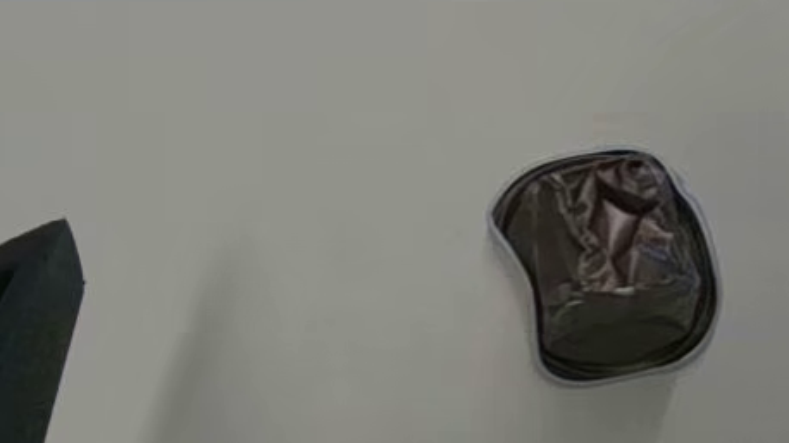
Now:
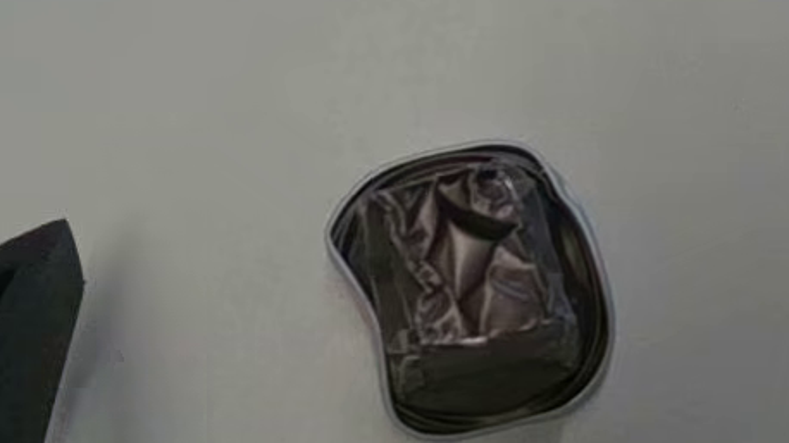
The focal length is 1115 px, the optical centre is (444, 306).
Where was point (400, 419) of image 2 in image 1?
[545, 367]
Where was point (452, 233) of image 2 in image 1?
[607, 207]
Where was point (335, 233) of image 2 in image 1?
[495, 213]
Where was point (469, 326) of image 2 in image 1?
[620, 279]
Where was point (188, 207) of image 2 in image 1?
[369, 190]
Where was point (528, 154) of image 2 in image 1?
[652, 157]
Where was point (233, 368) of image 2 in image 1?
[403, 322]
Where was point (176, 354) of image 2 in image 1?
[356, 309]
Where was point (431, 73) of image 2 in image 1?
[573, 89]
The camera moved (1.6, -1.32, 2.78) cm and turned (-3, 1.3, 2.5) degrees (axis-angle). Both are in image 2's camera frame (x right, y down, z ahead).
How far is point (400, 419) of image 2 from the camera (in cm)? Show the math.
In image 1: (545, 367)
Lens distortion: small
Without the rotation = (545, 367) rotated by (3, -1.3, -2.5) degrees = (521, 305)
Disparity in x = 521 − 400 = 121 px
Pixels from centre = 521 − 444 = 77 px
Depth = (focal length × move right − pixels from centre × move ahead) / disparity = (1115 × 1.6 − 77 × 2.78) / 121 = (1784 − 214.06) / 121 = 1569.94 / 121 = 13.0 cm
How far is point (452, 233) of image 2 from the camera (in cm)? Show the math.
In image 1: (607, 207)
Lens distortion: small
Without the rotation = (607, 207) rotated by (3, -1.3, -2.5) degrees = (576, 142)
Disparity in x = 576 − 452 = 124 px
Pixels from centre = 576 − 444 = 132 px
Depth = (focal length × move right − pixels from centre × move ahead) / disparity = (1115 × 1.6 − 132 × 2.78) / 124 = (1784 − 366.96) / 124 = 1417.04 / 124 = 11.4 cm
